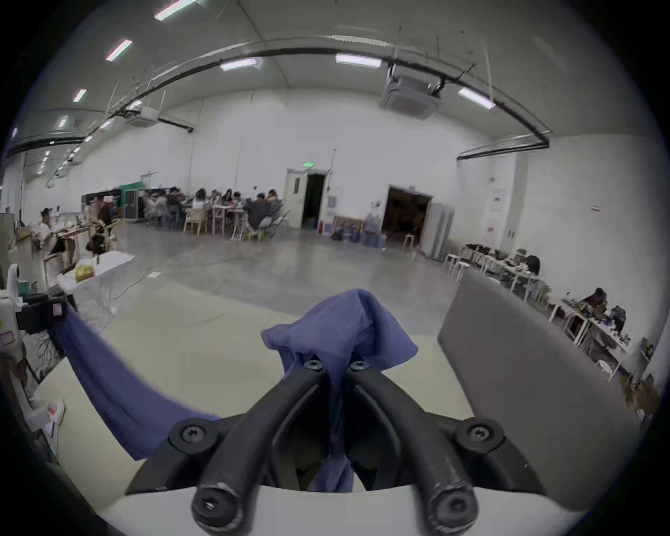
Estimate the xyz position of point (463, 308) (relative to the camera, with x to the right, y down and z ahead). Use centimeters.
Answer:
(69.5, 22.0, 91.3)

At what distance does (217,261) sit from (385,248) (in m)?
4.924

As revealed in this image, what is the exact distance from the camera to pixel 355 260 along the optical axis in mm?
4422

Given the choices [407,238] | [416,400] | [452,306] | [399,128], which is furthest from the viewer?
[407,238]

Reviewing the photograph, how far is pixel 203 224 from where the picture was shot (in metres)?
4.581

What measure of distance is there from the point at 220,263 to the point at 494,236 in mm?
8259

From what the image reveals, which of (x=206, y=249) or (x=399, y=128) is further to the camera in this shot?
(x=399, y=128)

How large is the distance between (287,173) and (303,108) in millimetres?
2465

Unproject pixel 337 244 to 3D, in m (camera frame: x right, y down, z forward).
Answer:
(0.088, -0.696, 5.738)

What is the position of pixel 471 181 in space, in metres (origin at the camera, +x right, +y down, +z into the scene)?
(5.154, -3.256, 5.865)

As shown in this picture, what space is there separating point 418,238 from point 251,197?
6411 millimetres

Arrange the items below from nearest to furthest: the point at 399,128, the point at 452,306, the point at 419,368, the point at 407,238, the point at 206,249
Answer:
the point at 419,368
the point at 452,306
the point at 206,249
the point at 399,128
the point at 407,238

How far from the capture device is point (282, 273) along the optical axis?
3.059m

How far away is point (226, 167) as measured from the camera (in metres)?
6.021

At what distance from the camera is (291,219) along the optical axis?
6.754m

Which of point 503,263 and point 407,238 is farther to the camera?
point 407,238

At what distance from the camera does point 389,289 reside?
3.170 meters

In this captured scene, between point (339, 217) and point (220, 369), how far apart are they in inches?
232.69

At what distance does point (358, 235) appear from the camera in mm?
6155

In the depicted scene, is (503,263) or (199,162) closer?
(503,263)

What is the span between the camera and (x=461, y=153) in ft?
18.194

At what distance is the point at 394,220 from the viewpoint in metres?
6.948

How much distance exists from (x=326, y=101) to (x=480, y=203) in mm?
6807
